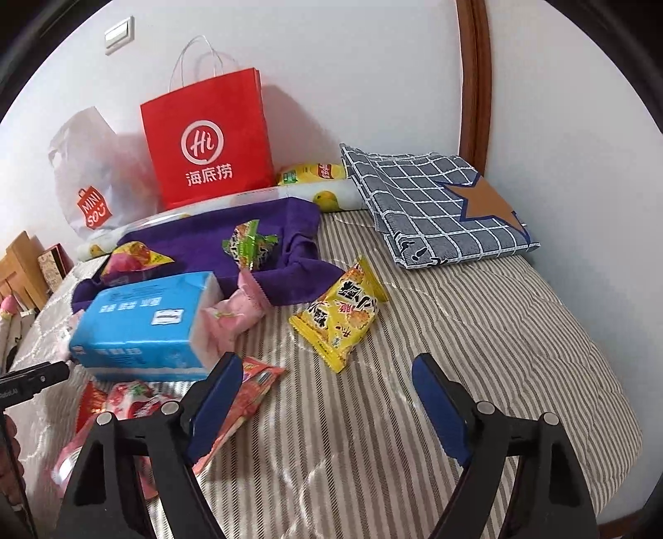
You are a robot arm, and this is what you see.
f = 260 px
1. Out of pixel 167,100 and pixel 456,123, which is closer in?
pixel 167,100
2. Out of pixel 365,445 and pixel 467,316, which is closer in?
pixel 365,445
3. Out of pixel 523,233 and pixel 375,289, which is closer in?
pixel 375,289
4. Is pixel 485,286 at less than 50 cm from the camera? Reply YES or NO.
YES
